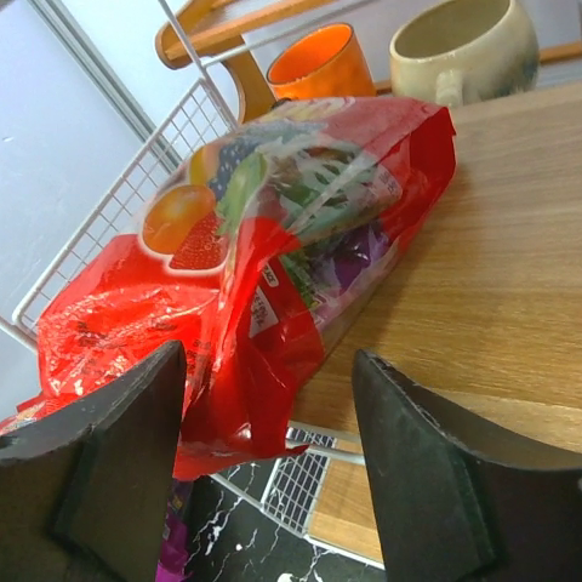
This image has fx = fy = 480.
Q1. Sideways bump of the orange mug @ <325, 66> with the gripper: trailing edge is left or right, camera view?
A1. Left.

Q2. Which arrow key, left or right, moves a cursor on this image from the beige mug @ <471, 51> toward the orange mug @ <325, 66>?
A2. Left.

